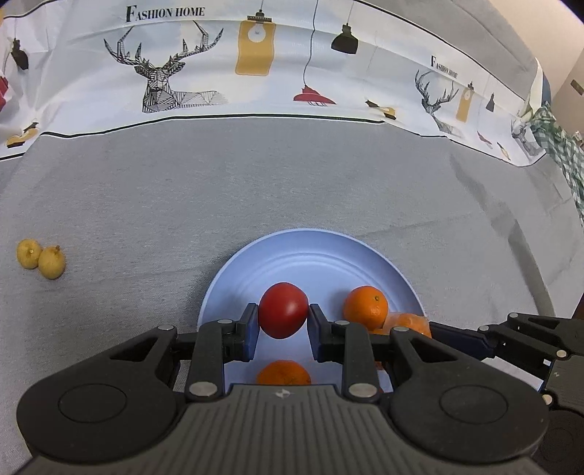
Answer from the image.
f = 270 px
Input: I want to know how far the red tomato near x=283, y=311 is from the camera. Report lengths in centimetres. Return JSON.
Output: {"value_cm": 14.1}
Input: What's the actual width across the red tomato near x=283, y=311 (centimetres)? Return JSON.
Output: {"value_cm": 2.7}
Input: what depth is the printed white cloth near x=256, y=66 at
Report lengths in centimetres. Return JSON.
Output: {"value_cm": 38.3}
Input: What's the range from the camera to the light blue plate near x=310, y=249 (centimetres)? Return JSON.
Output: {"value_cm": 24.1}
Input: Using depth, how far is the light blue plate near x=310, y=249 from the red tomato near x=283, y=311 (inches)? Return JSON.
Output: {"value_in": 4.2}
